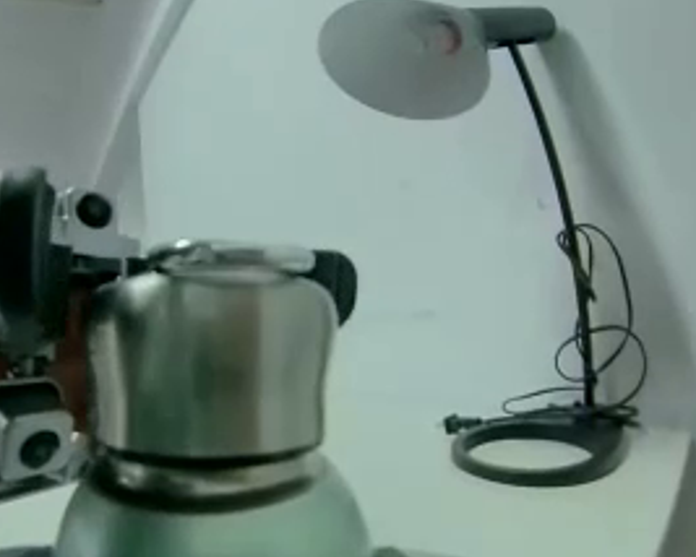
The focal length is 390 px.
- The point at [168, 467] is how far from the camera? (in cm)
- Maybe 6.3 cm.
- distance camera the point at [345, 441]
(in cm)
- The depth is 45.0 cm.
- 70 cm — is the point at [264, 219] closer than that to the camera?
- no
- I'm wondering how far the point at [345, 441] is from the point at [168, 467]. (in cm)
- My estimate is 41.7 cm.
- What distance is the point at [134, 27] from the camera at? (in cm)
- Its depth is about 181.8 cm.
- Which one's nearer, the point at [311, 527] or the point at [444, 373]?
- The point at [311, 527], it seems.
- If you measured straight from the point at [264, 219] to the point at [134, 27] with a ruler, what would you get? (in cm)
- Looks like 173.4 cm.
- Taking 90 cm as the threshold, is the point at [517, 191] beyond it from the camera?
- no
